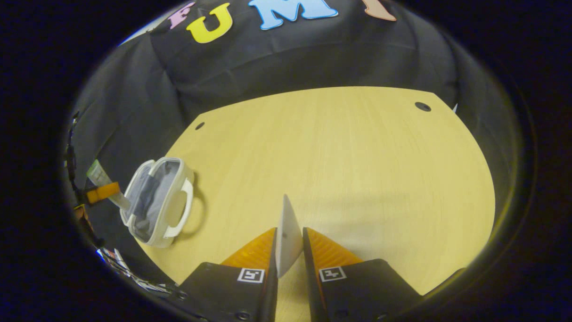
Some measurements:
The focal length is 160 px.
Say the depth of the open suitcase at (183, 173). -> about 28.4 centimetres
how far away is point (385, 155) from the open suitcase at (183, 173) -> about 41.7 centimetres
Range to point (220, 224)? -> about 24.1 centimetres
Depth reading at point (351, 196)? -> about 20.6 centimetres
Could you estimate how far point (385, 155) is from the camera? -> about 22.9 centimetres
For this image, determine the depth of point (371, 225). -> about 16.6 centimetres
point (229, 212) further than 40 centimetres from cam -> no
